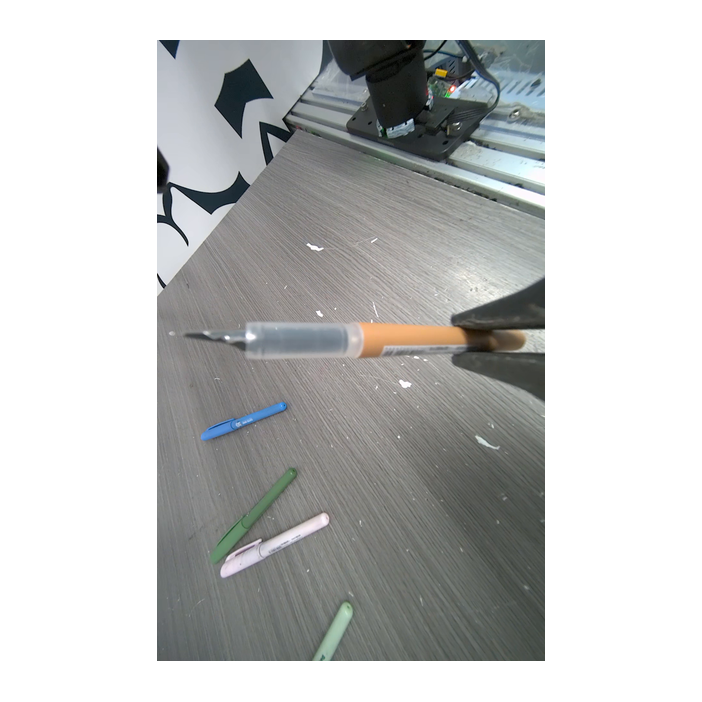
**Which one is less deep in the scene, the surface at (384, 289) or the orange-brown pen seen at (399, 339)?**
orange-brown pen seen at (399, 339)

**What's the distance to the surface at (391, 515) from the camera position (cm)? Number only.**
18.9

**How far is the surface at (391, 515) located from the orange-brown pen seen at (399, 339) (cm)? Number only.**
19.1

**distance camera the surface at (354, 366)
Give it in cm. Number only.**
24.3

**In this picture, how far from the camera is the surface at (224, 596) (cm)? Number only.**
23.6

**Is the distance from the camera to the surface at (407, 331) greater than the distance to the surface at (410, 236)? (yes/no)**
no

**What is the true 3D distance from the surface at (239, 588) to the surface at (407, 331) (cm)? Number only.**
33.1

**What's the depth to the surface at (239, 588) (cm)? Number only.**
23.0

